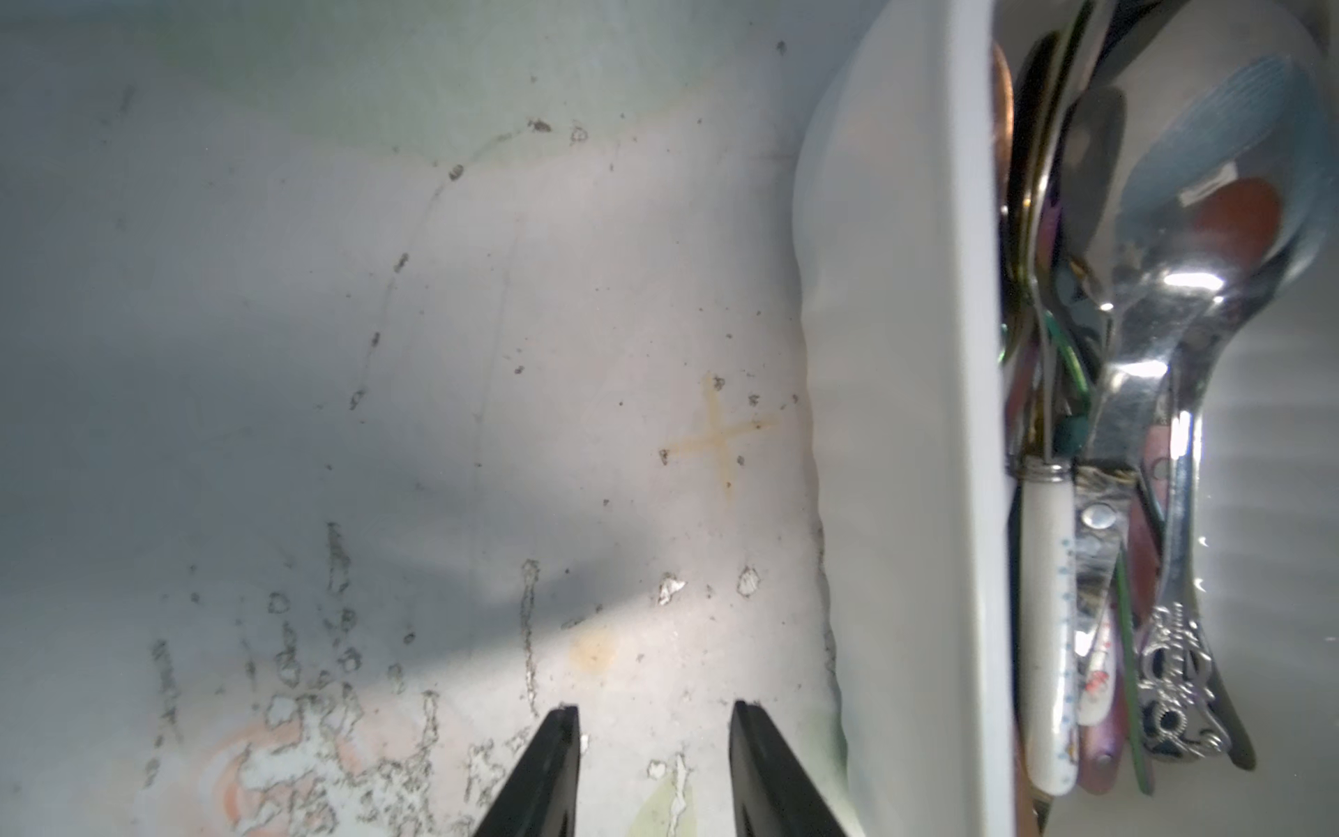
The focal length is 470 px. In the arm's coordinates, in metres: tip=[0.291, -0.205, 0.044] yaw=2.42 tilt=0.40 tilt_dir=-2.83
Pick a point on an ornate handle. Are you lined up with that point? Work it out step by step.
Ornate handle: pixel (1174, 690)
Where the gripper would land: (635, 621)
Offset right in the picture ≈ 0.160 m
Offset up in the picture ≈ -0.027 m
Picture right, in the arm's axes = (cos(yaw), sin(yaw)) = (cos(2.42), sin(2.42)) = (-0.751, 0.661)
Picture up, in the arm's axes = (-sin(yaw), cos(yaw)) = (-0.661, -0.751)
Move = offset right × picture right + offset up × picture up = 0.160 × (-0.751, 0.661) + (-0.027) × (-0.661, -0.751) = (-0.102, 0.126) m
Goal = tip + move = (0.291, -0.205) + (-0.102, 0.126) = (0.189, -0.079) m
Distance to move = √((-0.102)² + 0.126²) = 0.162 m
Lined up (within 0.02 m)? 0.162 ≥ 0.02, so no
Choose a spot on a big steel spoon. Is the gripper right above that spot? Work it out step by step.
Big steel spoon: pixel (1194, 239)
Where the gripper would land: (635, 621)
Offset right in the picture ≈ 0.115 m
Offset up in the picture ≈ 0.088 m
Picture right, in the arm's axes = (cos(yaw), sin(yaw)) = (cos(2.42), sin(2.42)) = (-0.751, 0.661)
Picture up, in the arm's axes = (-sin(yaw), cos(yaw)) = (-0.661, -0.751)
Move = offset right × picture right + offset up × picture up = 0.115 × (-0.751, 0.661) + 0.088 × (-0.661, -0.751) = (-0.145, 0.010) m
Goal = tip + move = (0.291, -0.205) + (-0.145, 0.010) = (0.146, -0.195) m
Distance to move = √((-0.145)² + 0.010²) = 0.145 m
Lined up (within 0.02 m)? 0.145 ≥ 0.02, so no
